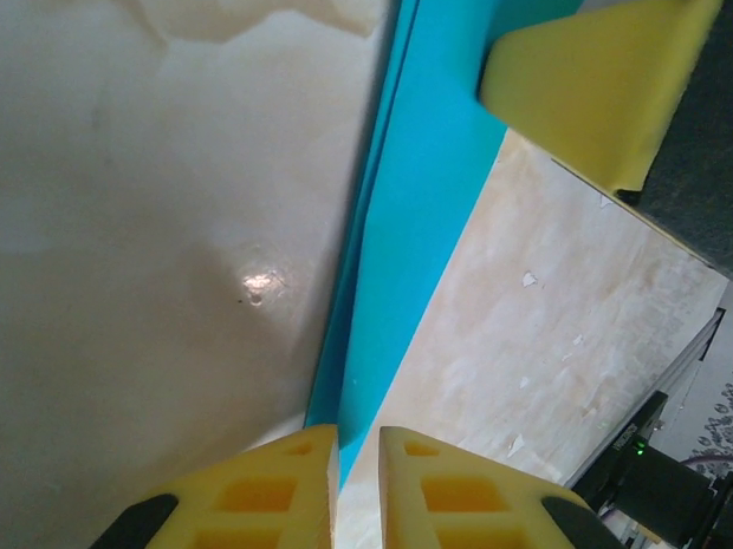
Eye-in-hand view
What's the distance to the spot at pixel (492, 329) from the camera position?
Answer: ~15.2 cm
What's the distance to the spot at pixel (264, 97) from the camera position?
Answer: ~6.9 cm
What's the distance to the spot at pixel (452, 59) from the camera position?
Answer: ~9.2 cm
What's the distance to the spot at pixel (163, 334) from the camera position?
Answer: ~7.2 cm
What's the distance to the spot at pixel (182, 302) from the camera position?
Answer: ~7.2 cm
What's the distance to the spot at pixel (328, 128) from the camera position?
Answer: ~7.9 cm
